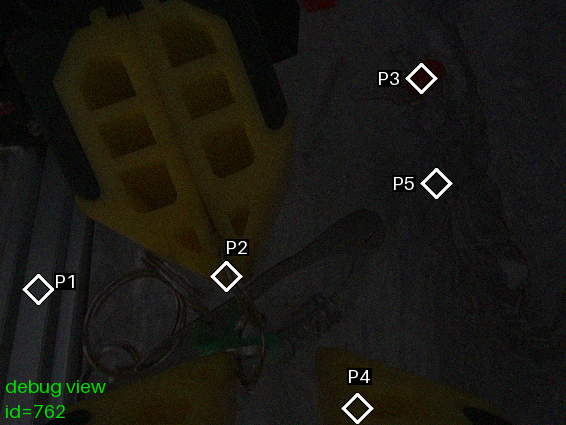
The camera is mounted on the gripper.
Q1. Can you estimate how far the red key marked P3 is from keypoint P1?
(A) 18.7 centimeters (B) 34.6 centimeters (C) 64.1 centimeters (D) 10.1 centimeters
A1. (B) 34.6 centimeters

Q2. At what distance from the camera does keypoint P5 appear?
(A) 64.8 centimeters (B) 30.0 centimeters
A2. (B) 30.0 centimeters

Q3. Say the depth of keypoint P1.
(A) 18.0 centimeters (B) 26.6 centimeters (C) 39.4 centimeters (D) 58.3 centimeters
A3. (B) 26.6 centimeters

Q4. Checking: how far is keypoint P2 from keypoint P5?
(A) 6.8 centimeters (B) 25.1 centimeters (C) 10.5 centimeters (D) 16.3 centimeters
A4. (B) 25.1 centimeters

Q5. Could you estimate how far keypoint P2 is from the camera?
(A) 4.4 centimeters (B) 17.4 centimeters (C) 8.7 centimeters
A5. (C) 8.7 centimeters

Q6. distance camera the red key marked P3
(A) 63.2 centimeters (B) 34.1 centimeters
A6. (B) 34.1 centimeters

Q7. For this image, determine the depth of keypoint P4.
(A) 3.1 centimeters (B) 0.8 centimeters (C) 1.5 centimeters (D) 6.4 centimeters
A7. (D) 6.4 centimeters

